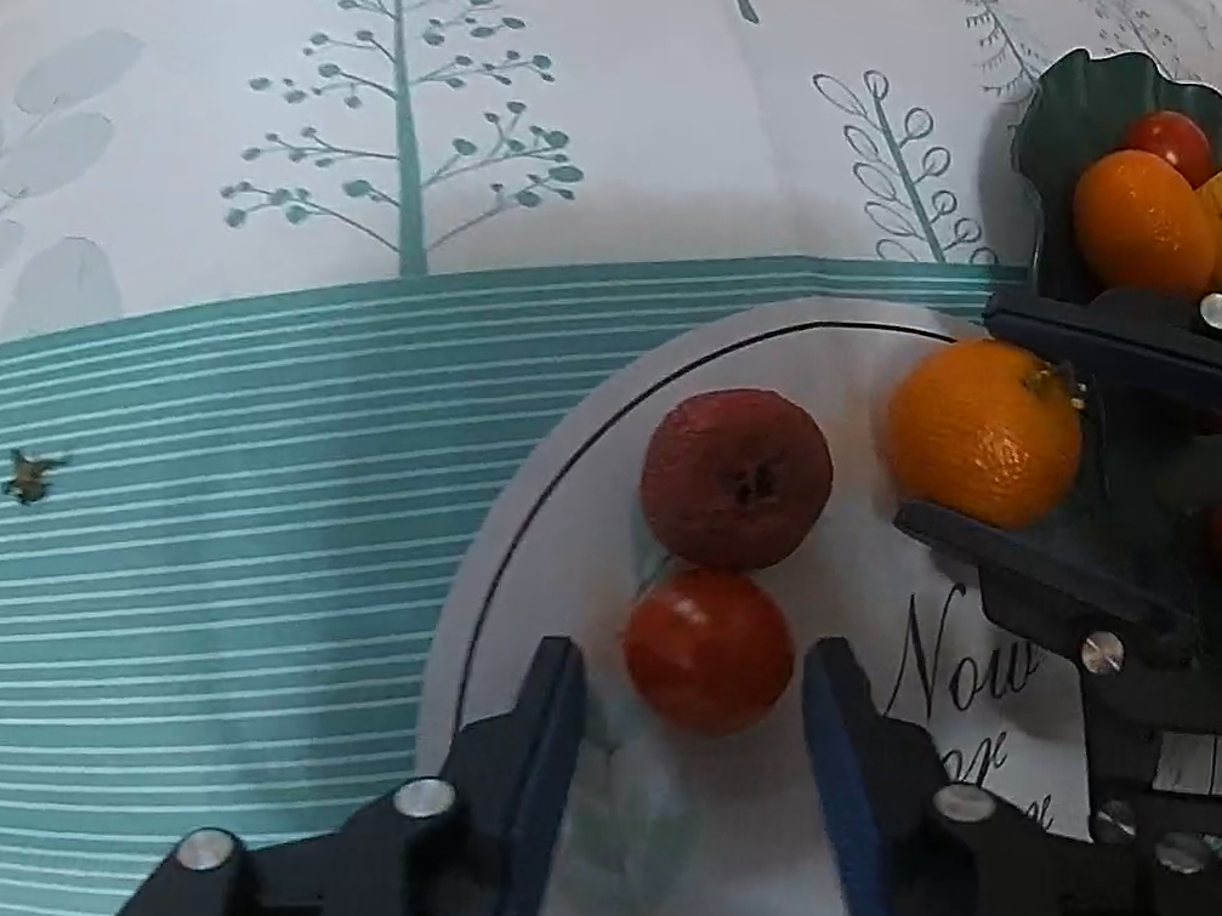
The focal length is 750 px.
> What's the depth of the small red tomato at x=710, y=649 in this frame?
11.5 centimetres
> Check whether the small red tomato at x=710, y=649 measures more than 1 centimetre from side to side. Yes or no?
Yes
